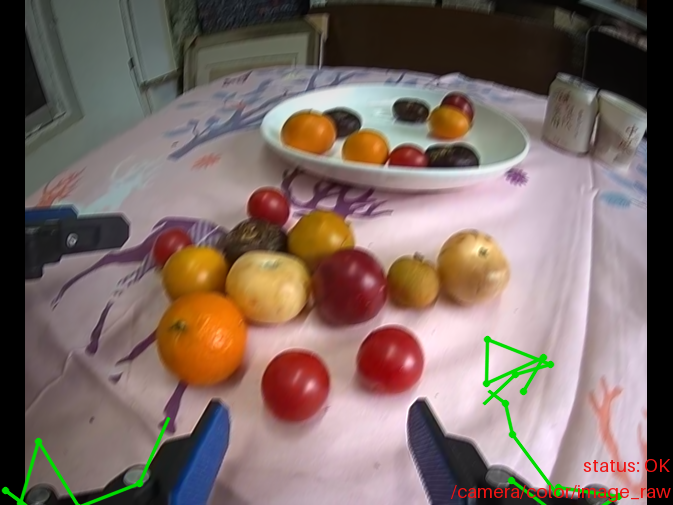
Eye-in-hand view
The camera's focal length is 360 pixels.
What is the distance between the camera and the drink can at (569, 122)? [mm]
337 mm
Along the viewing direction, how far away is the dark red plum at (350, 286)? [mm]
168 mm
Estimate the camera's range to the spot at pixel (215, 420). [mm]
98 mm
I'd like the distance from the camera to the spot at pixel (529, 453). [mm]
120 mm
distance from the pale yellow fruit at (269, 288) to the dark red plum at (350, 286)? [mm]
39 mm
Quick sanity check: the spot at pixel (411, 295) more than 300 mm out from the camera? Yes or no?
no
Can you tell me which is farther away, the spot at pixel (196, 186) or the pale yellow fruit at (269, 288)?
the spot at pixel (196, 186)
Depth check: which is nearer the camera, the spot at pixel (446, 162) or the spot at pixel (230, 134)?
the spot at pixel (446, 162)
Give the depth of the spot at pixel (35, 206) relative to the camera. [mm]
336 mm
